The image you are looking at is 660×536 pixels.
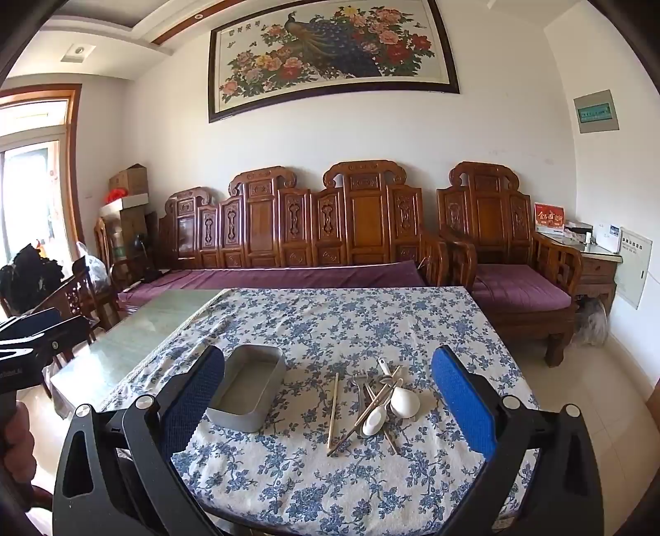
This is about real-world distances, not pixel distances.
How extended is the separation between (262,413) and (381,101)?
1723mm

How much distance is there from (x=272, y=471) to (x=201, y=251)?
1.809 metres

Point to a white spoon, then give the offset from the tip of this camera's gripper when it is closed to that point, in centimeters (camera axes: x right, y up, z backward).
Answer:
(374, 421), offset (7.8, -20.8, -25.1)

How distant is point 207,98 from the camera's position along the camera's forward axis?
146.5 centimetres

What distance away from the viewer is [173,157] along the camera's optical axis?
1.696 meters

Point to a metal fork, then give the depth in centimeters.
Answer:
(360, 386), 48.9 centimeters

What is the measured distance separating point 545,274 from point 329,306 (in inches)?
52.30

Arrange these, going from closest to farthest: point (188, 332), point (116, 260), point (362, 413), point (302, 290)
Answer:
point (362, 413)
point (188, 332)
point (302, 290)
point (116, 260)

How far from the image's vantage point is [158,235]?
186.8 cm

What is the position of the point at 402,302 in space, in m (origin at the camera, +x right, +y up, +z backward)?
(0.248, -0.080, -0.821)

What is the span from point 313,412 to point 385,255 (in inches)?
48.16

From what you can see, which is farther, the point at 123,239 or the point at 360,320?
the point at 123,239

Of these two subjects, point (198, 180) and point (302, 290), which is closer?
point (302, 290)

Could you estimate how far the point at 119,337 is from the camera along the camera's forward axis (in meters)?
0.685

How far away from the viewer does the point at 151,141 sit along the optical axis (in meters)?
1.668

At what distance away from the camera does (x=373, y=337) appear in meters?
0.649

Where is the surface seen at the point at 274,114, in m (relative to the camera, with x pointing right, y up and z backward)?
(-0.376, 1.139, -1.467)

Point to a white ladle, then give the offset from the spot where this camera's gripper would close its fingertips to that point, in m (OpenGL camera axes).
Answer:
(404, 402), offset (0.136, -0.186, -0.274)

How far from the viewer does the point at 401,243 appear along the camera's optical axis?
1499mm

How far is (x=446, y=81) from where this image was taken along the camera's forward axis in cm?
115.0

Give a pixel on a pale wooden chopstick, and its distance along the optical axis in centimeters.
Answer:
[333, 410], 42.9 centimeters
